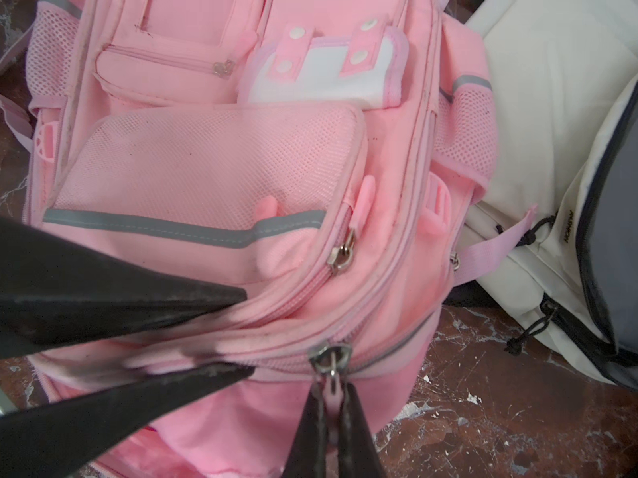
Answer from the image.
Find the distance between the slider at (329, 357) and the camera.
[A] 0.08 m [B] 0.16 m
[A]
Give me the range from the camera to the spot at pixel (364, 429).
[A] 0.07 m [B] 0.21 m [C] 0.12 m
[A]
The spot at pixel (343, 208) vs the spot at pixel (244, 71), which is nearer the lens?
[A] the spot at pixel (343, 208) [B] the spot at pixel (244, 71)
[A]
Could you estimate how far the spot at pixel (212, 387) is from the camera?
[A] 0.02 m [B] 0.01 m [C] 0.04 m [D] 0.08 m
[D]
